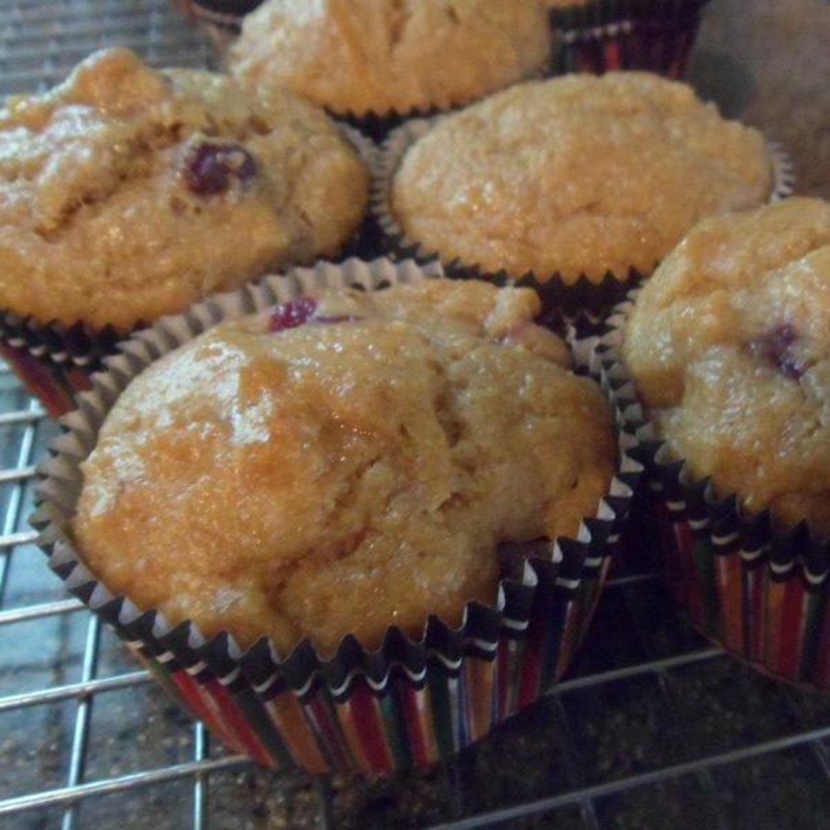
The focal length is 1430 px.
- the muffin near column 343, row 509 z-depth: 16.3 centimetres
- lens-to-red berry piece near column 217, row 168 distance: 20.6 centimetres
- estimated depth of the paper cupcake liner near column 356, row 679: 15.5 centimetres
